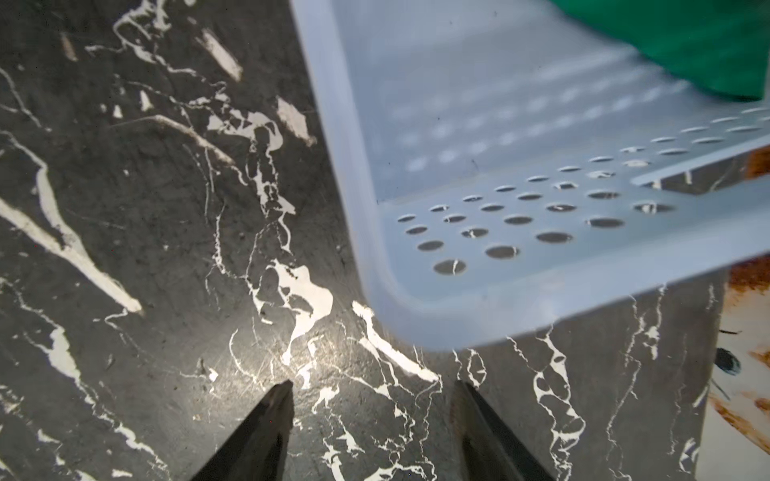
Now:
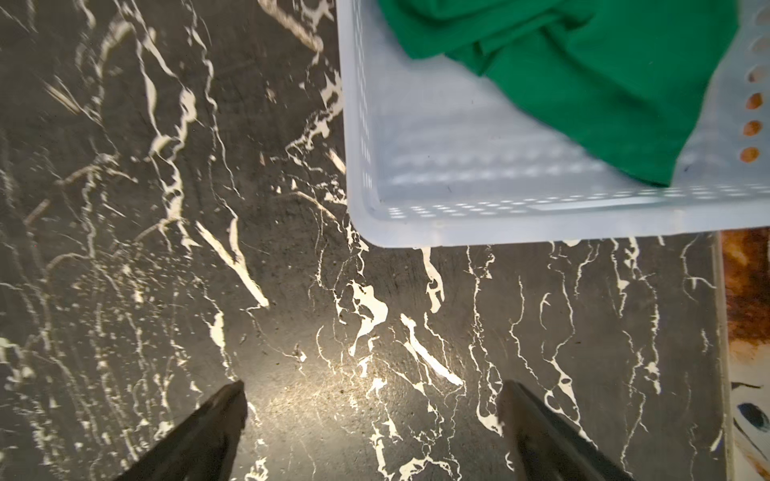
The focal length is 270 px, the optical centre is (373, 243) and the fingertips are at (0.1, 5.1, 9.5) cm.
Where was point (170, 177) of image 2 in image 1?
out of view
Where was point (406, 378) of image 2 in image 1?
[365, 383]
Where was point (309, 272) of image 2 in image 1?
[201, 253]
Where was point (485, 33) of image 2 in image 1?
out of view
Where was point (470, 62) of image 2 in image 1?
out of view
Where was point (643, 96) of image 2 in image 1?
out of view
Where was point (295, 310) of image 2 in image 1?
[188, 312]
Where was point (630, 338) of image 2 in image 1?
[635, 302]
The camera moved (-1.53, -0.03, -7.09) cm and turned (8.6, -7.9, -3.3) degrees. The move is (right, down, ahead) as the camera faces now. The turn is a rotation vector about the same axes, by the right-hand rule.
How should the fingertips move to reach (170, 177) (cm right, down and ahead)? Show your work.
Match in image 1: out of view, so can't triangulate
Depth by eye ≈ 20.3 cm
Right of the camera ≈ -15.3 cm
Down from the camera ≈ -4.7 cm
Offset = (right, down, depth) - fingertips = (-15.3, -4.7, 20.3) - (0.1, 5.1, 9.5) = (-15.4, -9.8, 10.8) cm
Between the fingers? no
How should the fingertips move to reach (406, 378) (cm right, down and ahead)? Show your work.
Match in image 1: (365, 383)
Lens distortion: small
With the camera's turn undone = (365, 383) rotated by (-8.6, 7.9, 3.3) degrees = (393, 440)
Parallax in y = 440 - 378 = 62 px
Pixels from centre = 440 - 243 = 197 px
Depth = (focal length · move down - pixels from centre · move ahead) / parallax = (270 · (-0.03) - 197 · (-7.09)) / 62 = (-8.1 - (-1396.73)) / 62 = 1388.63 / 62 = 22.4 cm
Right of the camera ≈ 2.7 cm
Down from the camera ≈ 10.5 cm
Offset = (right, down, depth) - fingertips = (2.7, 10.5, 22.4) - (0.1, 5.1, 9.5) = (2.6, 5.4, 12.9) cm
Between the fingers? no
